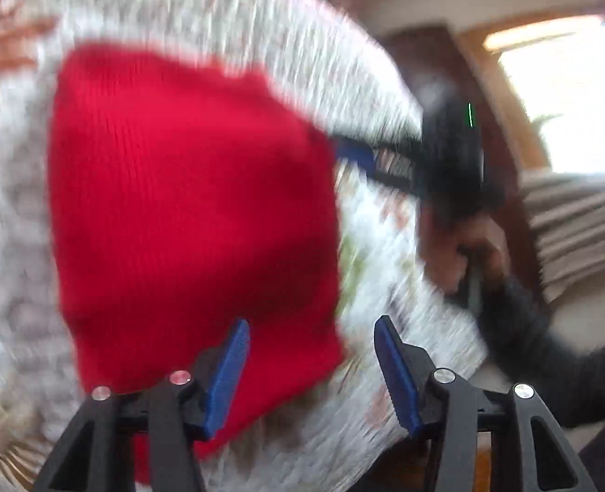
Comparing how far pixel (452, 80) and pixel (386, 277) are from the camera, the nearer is pixel (386, 277).
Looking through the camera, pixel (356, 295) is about 15 in away.
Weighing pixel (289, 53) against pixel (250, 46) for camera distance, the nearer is pixel (250, 46).
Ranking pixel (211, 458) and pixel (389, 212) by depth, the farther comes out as pixel (389, 212).
